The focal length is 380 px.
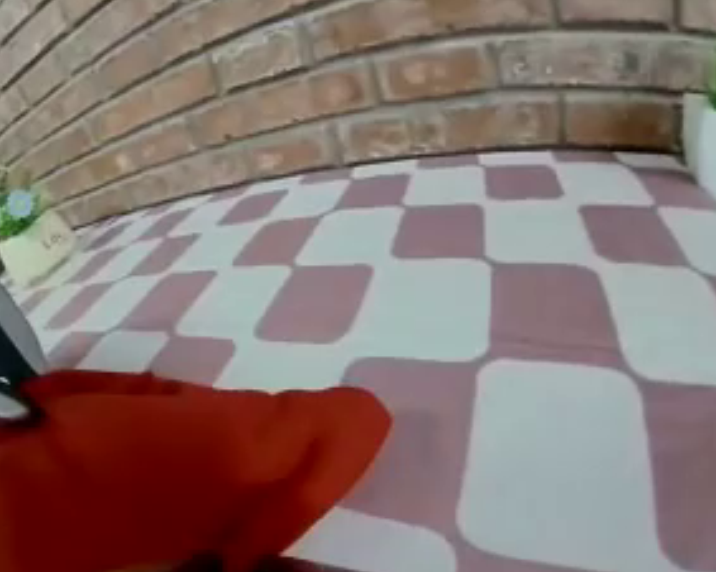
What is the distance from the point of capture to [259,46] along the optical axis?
1.338ft

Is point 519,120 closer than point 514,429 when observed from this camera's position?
No

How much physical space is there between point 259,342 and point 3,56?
69.3 cm

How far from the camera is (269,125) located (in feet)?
1.517

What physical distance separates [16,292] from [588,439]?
2.250 feet

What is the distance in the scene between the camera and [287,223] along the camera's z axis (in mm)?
368

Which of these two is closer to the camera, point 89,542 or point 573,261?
point 89,542

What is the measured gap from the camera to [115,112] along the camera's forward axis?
0.481m

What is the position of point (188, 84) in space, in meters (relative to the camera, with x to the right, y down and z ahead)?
(-0.198, -0.267, 0.445)

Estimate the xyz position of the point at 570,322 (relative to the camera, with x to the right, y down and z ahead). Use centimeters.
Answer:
(11.1, 1.5, 19.9)

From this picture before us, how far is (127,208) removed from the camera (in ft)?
1.908

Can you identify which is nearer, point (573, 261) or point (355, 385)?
point (355, 385)

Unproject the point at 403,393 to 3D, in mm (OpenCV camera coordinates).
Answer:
(22, 49, 177)

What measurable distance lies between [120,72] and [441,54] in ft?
1.328

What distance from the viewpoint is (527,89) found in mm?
383

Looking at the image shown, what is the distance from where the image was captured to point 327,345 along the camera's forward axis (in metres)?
0.214

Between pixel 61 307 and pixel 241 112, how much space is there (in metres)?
0.323

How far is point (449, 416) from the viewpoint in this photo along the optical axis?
16.3 cm

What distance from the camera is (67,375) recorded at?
167 mm

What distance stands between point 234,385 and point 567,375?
168 millimetres

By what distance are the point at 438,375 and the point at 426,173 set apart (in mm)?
274

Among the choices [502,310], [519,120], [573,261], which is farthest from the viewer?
[519,120]

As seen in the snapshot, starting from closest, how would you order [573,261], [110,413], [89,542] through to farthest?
[89,542]
[110,413]
[573,261]
